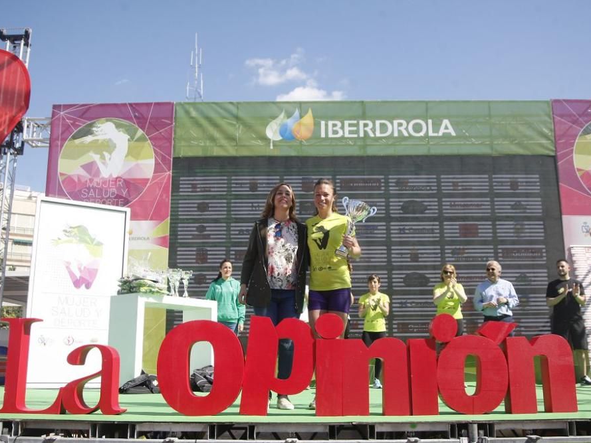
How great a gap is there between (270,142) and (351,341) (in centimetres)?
711

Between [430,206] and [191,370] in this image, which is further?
[430,206]

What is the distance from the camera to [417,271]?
9795 millimetres

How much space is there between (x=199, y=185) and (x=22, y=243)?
119 ft

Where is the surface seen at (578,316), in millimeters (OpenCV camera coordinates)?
(3482, 1169, 7045)

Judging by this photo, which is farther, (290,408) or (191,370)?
(191,370)

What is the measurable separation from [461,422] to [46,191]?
914 centimetres

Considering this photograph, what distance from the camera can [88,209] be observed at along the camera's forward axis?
28.8 feet

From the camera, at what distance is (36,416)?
3.23m

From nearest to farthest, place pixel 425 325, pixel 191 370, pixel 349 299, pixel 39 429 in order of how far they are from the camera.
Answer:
pixel 39 429 → pixel 349 299 → pixel 191 370 → pixel 425 325

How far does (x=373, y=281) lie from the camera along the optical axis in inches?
272

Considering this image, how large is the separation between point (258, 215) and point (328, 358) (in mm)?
6576

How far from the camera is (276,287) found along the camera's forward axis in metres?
3.91

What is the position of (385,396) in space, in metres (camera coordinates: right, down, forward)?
(0.55, 1.06, 3.47)

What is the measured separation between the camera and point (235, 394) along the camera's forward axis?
3.31m

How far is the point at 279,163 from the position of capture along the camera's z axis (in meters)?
10.2

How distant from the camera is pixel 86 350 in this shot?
141 inches

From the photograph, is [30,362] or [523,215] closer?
[30,362]

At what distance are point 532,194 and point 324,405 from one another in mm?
7873

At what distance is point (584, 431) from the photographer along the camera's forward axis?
3.31 m

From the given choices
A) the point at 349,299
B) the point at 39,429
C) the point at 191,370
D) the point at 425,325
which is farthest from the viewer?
the point at 425,325

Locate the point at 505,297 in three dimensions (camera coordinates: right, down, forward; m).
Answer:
(2.19, 0.79, 5.98)

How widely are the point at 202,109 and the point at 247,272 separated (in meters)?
7.07
